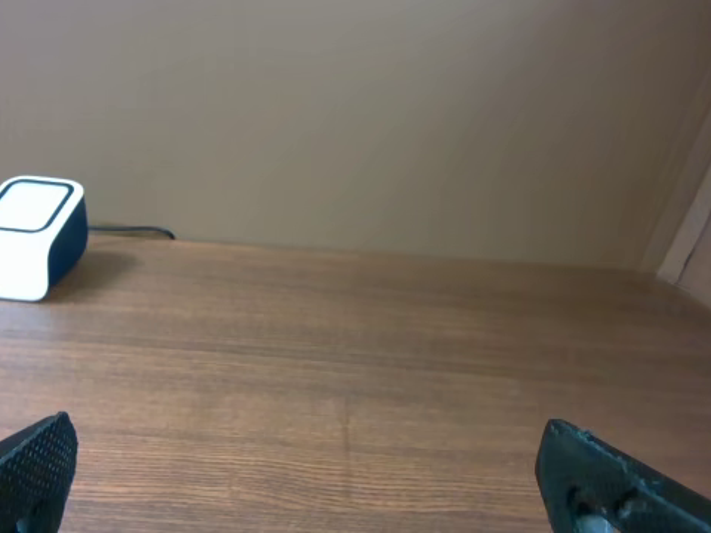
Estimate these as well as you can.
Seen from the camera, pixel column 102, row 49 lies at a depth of 0.498 meters.
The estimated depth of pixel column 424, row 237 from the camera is 0.657 meters.
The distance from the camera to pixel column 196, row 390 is 0.364 meters.
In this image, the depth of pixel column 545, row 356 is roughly 0.491 meters.
